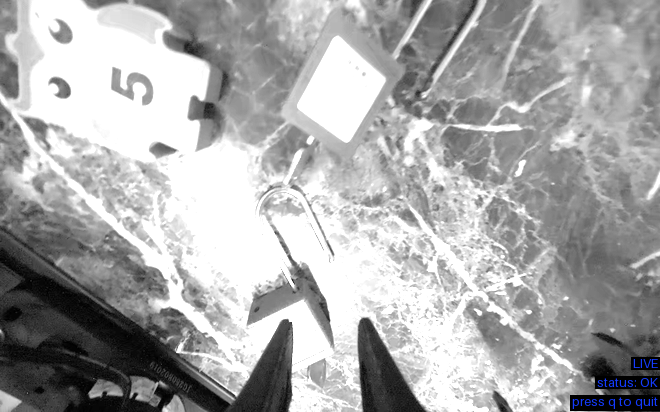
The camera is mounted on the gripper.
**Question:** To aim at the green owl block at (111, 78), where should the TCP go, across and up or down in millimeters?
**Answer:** left by 82 mm and up by 86 mm

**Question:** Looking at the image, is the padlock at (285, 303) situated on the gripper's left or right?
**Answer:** left

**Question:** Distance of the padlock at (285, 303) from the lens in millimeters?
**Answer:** about 135 mm

